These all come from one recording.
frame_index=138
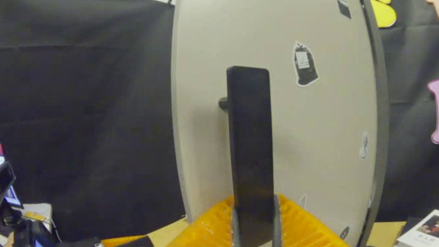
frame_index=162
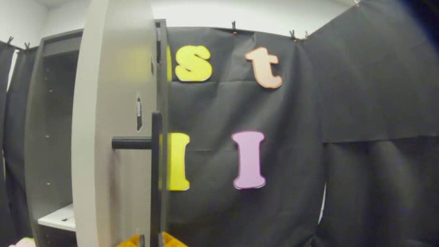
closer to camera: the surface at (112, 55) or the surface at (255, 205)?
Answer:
Closer: the surface at (112, 55)
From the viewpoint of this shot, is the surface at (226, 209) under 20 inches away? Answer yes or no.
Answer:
no
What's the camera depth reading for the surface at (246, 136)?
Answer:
38.2 inches or so.
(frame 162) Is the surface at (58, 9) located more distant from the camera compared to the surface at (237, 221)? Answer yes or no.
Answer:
yes
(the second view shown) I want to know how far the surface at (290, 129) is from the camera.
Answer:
Around 38.8 inches.
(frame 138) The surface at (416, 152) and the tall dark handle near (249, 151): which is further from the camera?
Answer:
The surface at (416, 152), I'd say.
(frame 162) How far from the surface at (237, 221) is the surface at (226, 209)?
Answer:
Straight line: 3.5 inches.
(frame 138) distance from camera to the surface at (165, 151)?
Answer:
The camera is 26.5 inches from the surface at (165, 151).
